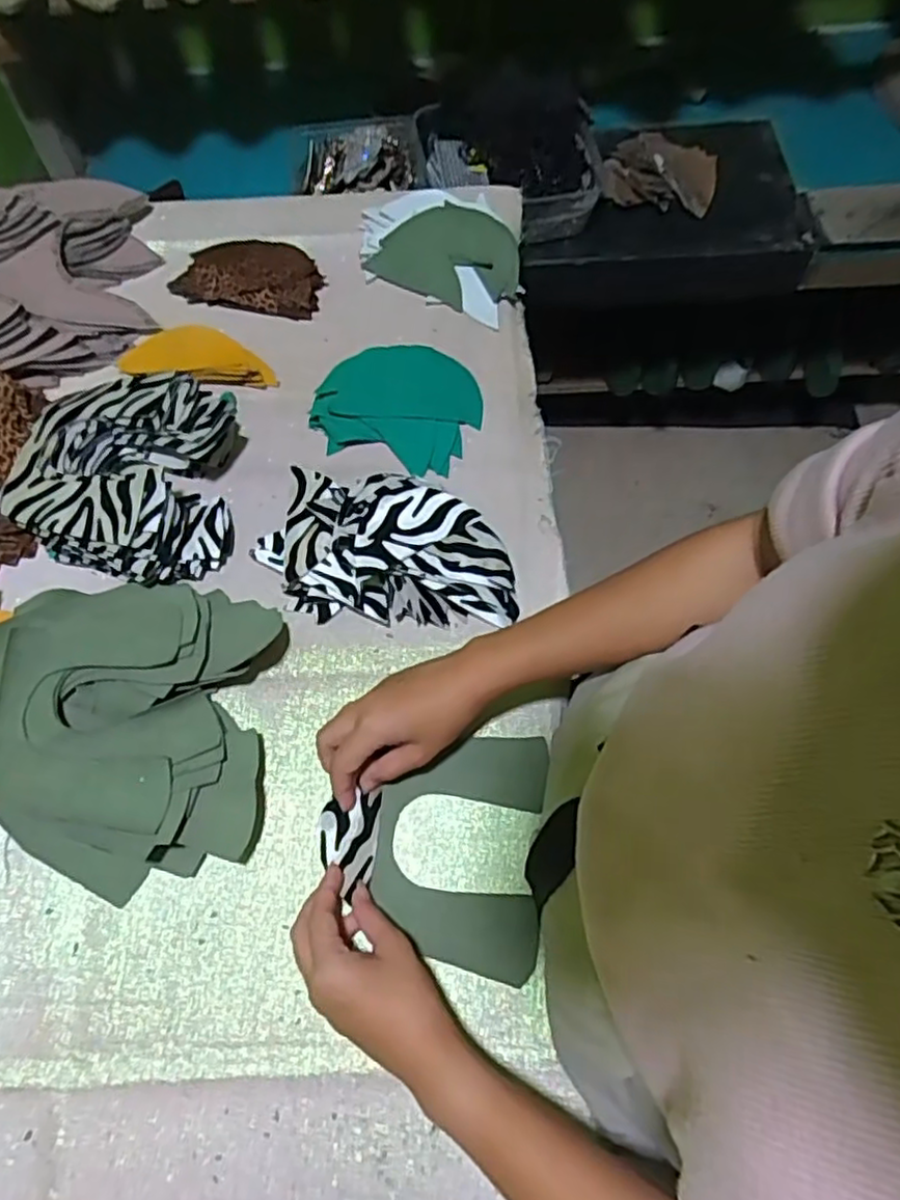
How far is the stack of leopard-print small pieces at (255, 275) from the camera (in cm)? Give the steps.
Edge pixels: (168, 284), (318, 309)
Physical size ≈ 14.8 cm
Apparent size = √((318 - 168)² + (309 - 284)²) = 152 px
Focal length ≈ 700 px
Distance = focal length × physical size / apparent size = 700 × 14.8 / 152 = 68.2 cm
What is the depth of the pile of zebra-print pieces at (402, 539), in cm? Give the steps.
Edge pixels: (253, 549), (515, 573)
Physical size ≈ 20.5 cm
Apparent size = √((515 - 253)² + (573 - 549)²) = 263 px
Distance = focal length × physical size / apparent size = 700 × 20.5 / 263 = 54.6 cm
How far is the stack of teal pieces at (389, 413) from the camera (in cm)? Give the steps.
Edge pixels: (309, 412), (484, 412)
Physical size ≈ 15.4 cm
Apparent size = 484 - 309 = 175 px
Distance = focal length × physical size / apparent size = 700 × 15.4 / 175 = 61.6 cm
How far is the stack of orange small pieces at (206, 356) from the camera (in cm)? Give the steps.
Edge pixels: (119, 359), (276, 378)
Physical size ≈ 14.5 cm
Apparent size = √((276 - 119)² + (378 - 359)²) = 158 px
Distance = focal length × physical size / apparent size = 700 × 14.5 / 158 = 64.2 cm
